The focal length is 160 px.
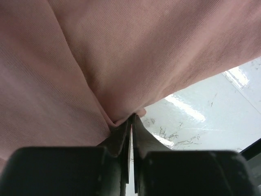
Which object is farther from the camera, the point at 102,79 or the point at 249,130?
the point at 249,130

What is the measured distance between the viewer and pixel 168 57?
10.1 centimetres

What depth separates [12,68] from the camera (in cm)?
7.7

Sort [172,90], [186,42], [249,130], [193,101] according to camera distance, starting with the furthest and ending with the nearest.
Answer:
[249,130] > [193,101] > [172,90] > [186,42]

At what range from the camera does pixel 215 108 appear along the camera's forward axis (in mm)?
166

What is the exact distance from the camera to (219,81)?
146mm

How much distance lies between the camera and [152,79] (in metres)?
0.106

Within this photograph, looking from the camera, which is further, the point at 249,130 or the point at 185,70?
the point at 249,130

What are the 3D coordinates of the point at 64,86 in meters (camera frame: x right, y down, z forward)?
(-0.038, -0.007, 0.089)

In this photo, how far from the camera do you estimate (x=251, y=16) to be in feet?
0.356

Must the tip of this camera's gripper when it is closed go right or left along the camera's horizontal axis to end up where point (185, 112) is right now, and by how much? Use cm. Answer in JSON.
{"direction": "right", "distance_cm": 5.5}

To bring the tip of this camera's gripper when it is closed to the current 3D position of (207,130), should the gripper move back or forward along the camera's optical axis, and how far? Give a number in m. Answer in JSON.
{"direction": "forward", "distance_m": 0.038}

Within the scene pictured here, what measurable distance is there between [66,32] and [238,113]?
18.8 cm

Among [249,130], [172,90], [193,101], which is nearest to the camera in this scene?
[172,90]

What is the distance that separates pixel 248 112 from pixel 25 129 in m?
0.217

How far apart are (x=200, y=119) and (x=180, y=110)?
3.1 centimetres

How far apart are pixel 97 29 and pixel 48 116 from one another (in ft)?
0.198

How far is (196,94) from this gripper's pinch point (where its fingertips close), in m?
0.066

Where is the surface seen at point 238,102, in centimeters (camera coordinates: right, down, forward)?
(11.1, 0.4, 16.7)

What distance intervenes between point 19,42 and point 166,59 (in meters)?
0.082

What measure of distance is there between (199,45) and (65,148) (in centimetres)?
10.3

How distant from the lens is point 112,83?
114 millimetres

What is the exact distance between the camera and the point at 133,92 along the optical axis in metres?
0.110

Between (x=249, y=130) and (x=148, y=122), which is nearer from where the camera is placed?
(x=148, y=122)

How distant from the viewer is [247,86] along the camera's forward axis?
157 mm

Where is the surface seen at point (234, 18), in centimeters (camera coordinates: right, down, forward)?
(6.9, -5.4, 10.6)

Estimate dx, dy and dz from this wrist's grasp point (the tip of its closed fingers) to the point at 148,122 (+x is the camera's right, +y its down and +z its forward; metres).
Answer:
(0.018, 0.005, 0.011)
